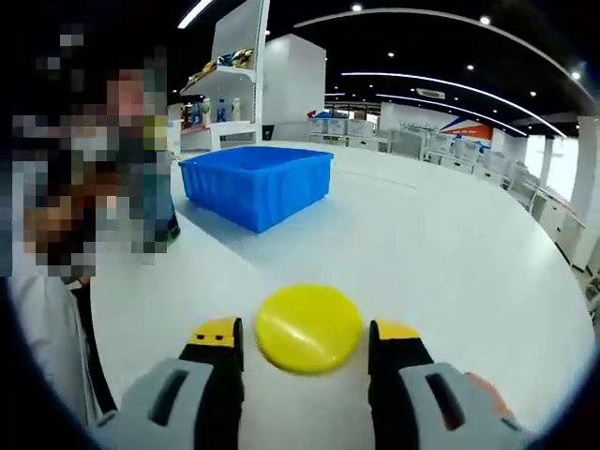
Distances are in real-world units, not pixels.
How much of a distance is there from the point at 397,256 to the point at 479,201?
0.417 metres

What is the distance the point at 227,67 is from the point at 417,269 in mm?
1314

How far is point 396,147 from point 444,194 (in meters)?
1.986

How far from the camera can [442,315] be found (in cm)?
11.9

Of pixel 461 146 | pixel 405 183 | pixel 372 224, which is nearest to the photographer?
pixel 372 224

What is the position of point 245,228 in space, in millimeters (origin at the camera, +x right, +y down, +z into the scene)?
(-79, 3, 234)

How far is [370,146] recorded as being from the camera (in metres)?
2.233

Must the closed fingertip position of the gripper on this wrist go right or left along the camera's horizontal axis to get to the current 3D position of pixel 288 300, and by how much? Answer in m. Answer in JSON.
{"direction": "left", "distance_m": 0.026}

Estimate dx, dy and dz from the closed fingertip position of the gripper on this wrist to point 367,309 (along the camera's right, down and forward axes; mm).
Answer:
(31, 7, 5)

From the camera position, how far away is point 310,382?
0.277ft

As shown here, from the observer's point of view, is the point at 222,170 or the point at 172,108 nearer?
the point at 222,170

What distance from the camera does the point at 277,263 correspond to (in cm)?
17.9

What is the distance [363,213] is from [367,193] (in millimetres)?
92

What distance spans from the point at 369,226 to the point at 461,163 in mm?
2201

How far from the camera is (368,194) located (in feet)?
1.156

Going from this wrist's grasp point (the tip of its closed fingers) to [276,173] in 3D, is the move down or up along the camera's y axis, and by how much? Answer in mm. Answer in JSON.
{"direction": "up", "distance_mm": 110}

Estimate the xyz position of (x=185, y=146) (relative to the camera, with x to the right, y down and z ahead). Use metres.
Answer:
(-0.932, -0.589, 1.179)

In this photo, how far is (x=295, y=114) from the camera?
2722mm

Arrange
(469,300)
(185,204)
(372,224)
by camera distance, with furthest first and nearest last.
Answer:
(185,204), (372,224), (469,300)

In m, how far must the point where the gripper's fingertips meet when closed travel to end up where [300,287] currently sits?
0.024

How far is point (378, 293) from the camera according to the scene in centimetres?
14.6

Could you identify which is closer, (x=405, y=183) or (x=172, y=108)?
(x=405, y=183)

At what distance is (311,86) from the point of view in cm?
278.9

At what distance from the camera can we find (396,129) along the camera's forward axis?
1.948m

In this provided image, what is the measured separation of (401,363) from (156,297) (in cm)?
18.3

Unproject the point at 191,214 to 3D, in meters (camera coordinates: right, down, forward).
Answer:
(-0.183, -0.018, 0.268)

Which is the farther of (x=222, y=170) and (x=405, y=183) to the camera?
(x=405, y=183)
